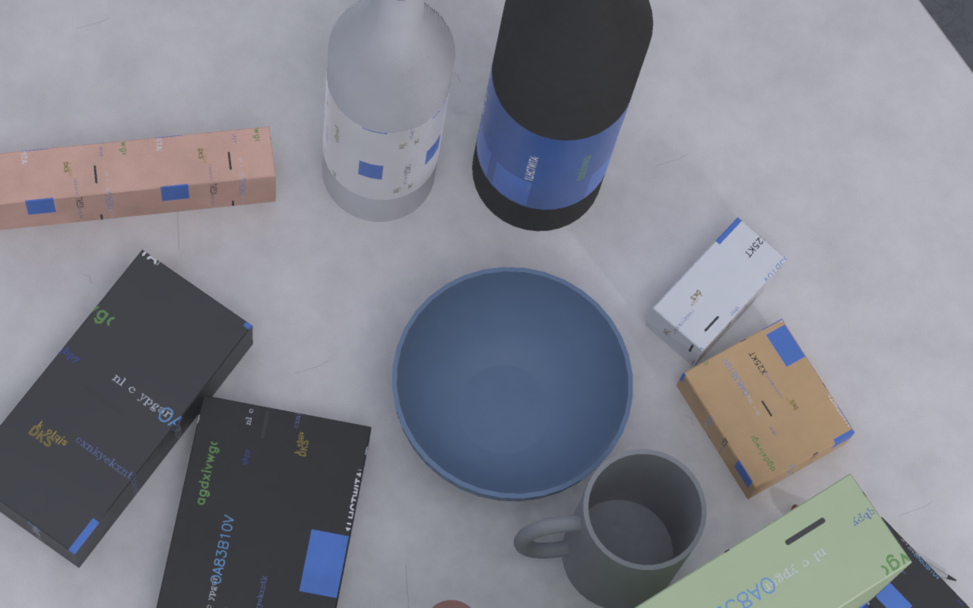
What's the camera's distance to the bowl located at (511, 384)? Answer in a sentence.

The distance from the camera to the bowl located at (511, 384) is 1.59 m.

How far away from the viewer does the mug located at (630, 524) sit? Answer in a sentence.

From the lens, the mug located at (630, 524) is about 1.56 m away.

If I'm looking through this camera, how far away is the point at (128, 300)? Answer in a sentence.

Looking through the camera, the point at (128, 300) is about 1.55 m away.

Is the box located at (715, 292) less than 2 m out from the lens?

Yes

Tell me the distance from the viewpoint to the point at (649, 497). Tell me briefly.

The scene depth at the point at (649, 497) is 1.54 m.

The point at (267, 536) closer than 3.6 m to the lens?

Yes

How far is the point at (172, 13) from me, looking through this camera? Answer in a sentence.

The photo places the point at (172, 13) at a depth of 1.66 m.

